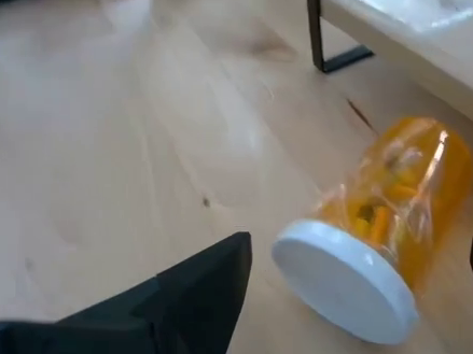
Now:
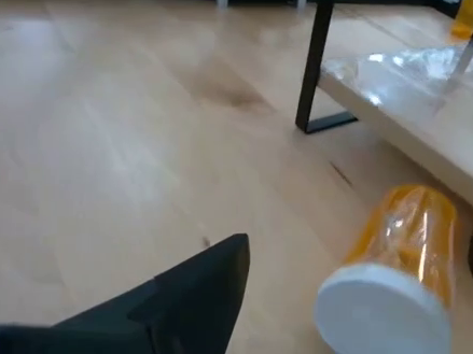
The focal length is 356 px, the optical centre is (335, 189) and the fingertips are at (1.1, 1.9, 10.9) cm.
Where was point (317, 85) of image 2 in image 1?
[320, 15]
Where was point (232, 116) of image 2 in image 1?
[250, 67]
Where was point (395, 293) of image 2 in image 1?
[342, 265]
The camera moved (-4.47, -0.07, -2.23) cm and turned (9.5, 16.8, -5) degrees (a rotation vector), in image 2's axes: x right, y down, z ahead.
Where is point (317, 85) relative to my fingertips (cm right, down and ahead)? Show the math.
Match in image 1: (320, 15)
Lens distortion: small
Corrected for the turn = (320, 15) rotated by (-9.5, -16.8, 5) degrees = (228, 72)
Disparity in x = 228 - 317 = -89 px
Pixels from centre = 228 - 335 = -107 px
Depth = (focal length * move right - pixels from centre * move ahead) / disparity = (356 * (-4.47) - (-107) * (-2.23)) / (-89) = (-1591.32 - 238.61) / (-89) = -1829.93 / (-89) = 20.6 cm
Right of the camera = (x - centre x) * depth / focal length = (317 - 335) * 20.6 / 356 = -1.0 cm
Down from the camera = (y - centre y) * depth / focal length = (85 - 189) * 20.6 / 356 = -6.0 cm
From the fingertips = (right, down, depth) - fingertips = (-1.0, -6.0, 20.6) - (1.1, 1.9, 10.9) = (-2.1, -7.9, 9.7) cm
If I closed now, would that point be between the fingertips? no
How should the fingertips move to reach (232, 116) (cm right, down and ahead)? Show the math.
Match in image 1: (250, 67)
Lens distortion: small
Corrected for the turn = (250, 67) rotated by (-9.5, -16.8, 5) degrees = (145, 108)
Disparity in x = 145 - 232 = -87 px
Pixels from centre = 145 - 335 = -190 px
Depth = (focal length * move right - pixels from centre * move ahead) / disparity = (356 * (-4.47) - (-190) * (-2.23)) / (-87) = (-1591.32 - 423.7) / (-87) = -2015.02 / (-87) = 23.2 cm
Right of the camera = (x - centre x) * depth / focal length = (232 - 335) * 23.2 / 356 = -6.7 cm
Down from the camera = (y - centre y) * depth / focal length = (116 - 189) * 23.2 / 356 = -4.8 cm
From the fingertips = (right, down, depth) - fingertips = (-6.7, -4.8, 23.2) - (1.1, 1.9, 10.9) = (-7.8, -6.7, 12.3) cm
If I closed now, would that point be between the fingertips? no
